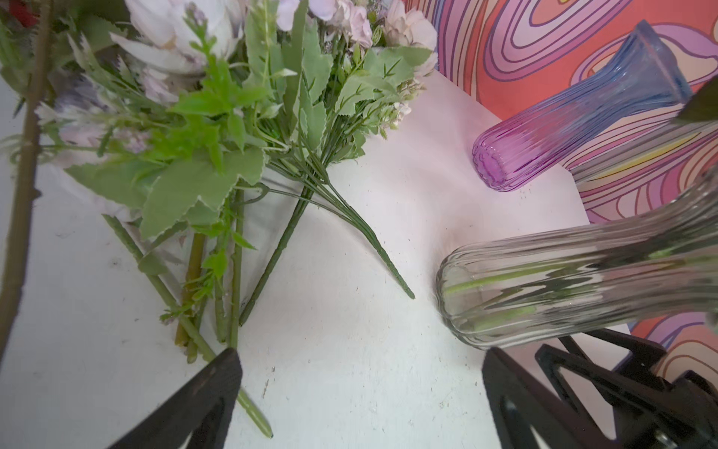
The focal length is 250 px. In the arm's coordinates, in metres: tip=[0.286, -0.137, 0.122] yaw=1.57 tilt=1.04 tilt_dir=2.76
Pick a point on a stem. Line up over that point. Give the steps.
Stem: at (113, 222)
Spot straight below the gripper: (275, 363)
Gap right in the picture ≈ -0.111 m
Gap up in the picture ≈ 0.075 m
Picture right, in the arm's axes = (cos(yaw), sin(yaw)) = (cos(1.57), sin(1.57)) = (0.001, 1.000)
Picture up, in the arm's axes = (-sin(yaw), cos(yaw)) = (-1.000, 0.001)
Move = gap right · picture right + gap up · picture up = -0.111 · (0.001, 1.000) + 0.075 · (-1.000, 0.001) = (-0.075, -0.111) m
Goal = tip + move = (0.286, -0.137) + (-0.075, -0.111) = (0.211, -0.248) m
Length of the move = √((-0.075)² + (-0.111)²) = 0.134 m
Lined up before the move (within 0.02 m)? 0.134 ≥ 0.02, so no
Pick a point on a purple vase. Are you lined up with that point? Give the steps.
Purple vase: at (639, 83)
Spot straight below the gripper: (275, 363)
Gap right in the picture ≈ 0.297 m
Gap up in the picture ≈ 0.246 m
Picture right, in the arm's axes = (cos(yaw), sin(yaw)) = (cos(1.57), sin(1.57)) = (0.001, 1.000)
Picture up, in the arm's axes = (-sin(yaw), cos(yaw)) = (-1.000, 0.001)
Move = gap right · picture right + gap up · picture up = 0.297 · (0.001, 1.000) + 0.246 · (-1.000, 0.001) = (-0.246, 0.297) m
Goal = tip + move = (0.286, -0.137) + (-0.246, 0.297) = (0.040, 0.160) m
Length of the move = √((-0.246)² + 0.297²) = 0.386 m
Lined up (within 0.02 m)? 0.386 ≥ 0.02, so no
